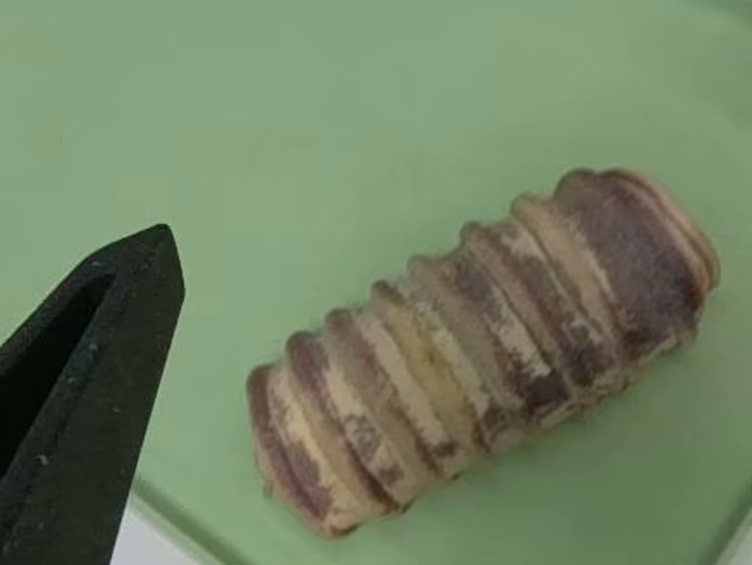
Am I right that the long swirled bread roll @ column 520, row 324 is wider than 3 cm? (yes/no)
yes
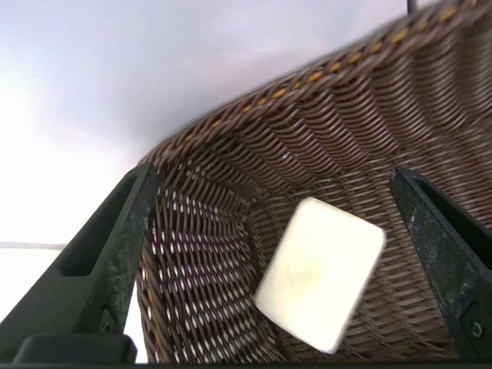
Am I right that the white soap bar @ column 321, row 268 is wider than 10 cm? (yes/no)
no
